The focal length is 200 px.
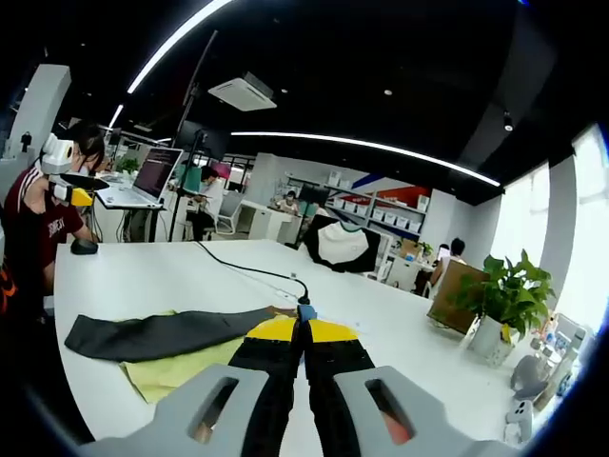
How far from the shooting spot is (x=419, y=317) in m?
0.628

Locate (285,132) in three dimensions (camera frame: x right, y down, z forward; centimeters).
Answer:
(-37.9, -219.7, 426.3)

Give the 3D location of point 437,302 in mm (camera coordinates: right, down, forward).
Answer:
(556, 307, 649)

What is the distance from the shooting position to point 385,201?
486.5 cm

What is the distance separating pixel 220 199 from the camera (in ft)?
8.074

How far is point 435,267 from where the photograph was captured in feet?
8.299

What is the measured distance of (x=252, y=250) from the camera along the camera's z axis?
36.76 inches

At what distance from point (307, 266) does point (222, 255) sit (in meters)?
0.415

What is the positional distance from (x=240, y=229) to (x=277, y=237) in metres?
0.965

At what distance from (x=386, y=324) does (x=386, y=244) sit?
1.704m

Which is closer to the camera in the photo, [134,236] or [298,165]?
[134,236]

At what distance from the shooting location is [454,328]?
1.780ft

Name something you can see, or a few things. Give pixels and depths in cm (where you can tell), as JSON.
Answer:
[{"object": "person", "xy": [39, 238]}, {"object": "grey sleeve", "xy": [162, 332], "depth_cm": 23.2}, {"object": "mouse", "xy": [83, 247]}, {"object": "blue cloth", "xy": [304, 310], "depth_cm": 12.3}]

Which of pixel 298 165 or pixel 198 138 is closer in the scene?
pixel 198 138

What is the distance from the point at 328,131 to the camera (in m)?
4.072

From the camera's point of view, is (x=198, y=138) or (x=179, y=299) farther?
(x=198, y=138)

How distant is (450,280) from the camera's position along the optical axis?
0.626 meters

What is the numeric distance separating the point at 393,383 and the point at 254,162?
274.55 inches
